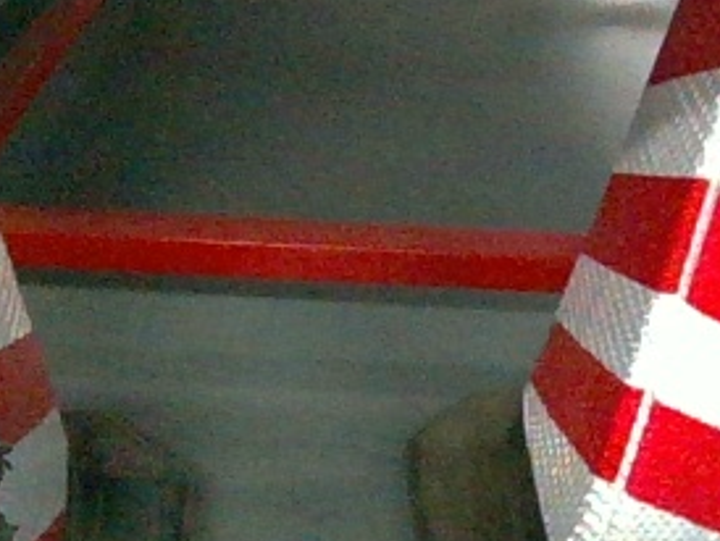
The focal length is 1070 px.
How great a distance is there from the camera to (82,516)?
0.746 meters

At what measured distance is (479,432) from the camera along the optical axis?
0.883m

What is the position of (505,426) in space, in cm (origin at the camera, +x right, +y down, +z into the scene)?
(12.0, 12.9, 88.7)

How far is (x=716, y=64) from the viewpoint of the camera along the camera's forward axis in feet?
1.770

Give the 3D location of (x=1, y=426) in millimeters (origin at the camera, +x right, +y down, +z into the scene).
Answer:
(-194, 84, 581)

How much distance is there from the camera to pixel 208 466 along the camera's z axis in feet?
2.902

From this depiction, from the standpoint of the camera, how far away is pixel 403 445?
0.912 metres

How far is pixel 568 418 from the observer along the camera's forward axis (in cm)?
69.2

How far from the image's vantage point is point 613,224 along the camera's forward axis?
0.656m

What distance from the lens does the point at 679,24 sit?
0.587 meters

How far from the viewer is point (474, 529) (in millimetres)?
798
